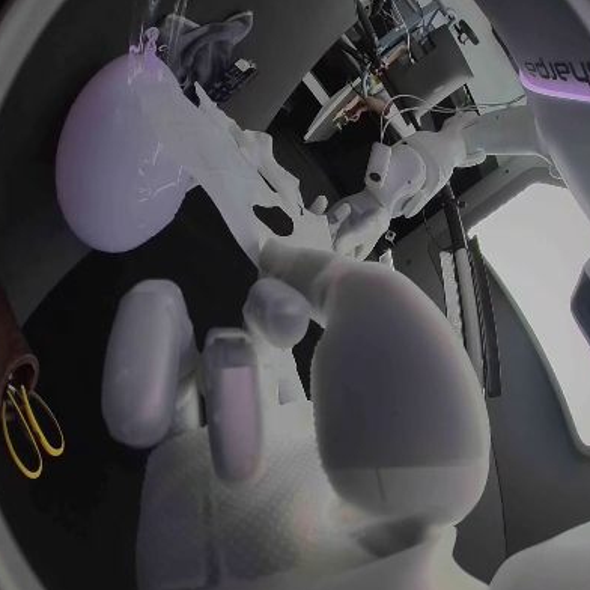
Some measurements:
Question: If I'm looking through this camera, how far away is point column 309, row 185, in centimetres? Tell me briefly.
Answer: Looking through the camera, point column 309, row 185 is about 198.6 centimetres away.

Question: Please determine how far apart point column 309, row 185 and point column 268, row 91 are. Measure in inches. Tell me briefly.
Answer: The Euclidean distance from point column 309, row 185 to point column 268, row 91 measures 62.9 inches.

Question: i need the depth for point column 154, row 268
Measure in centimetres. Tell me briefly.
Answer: Measured from the camera, point column 154, row 268 is 67.0 centimetres away.

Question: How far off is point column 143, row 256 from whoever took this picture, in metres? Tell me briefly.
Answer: The distance between the lens and point column 143, row 256 is 0.648 metres.

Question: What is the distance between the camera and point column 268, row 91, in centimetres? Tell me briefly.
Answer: From the viewpoint of this photo, point column 268, row 91 is 46.7 centimetres away.

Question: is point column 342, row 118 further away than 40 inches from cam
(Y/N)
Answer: Y

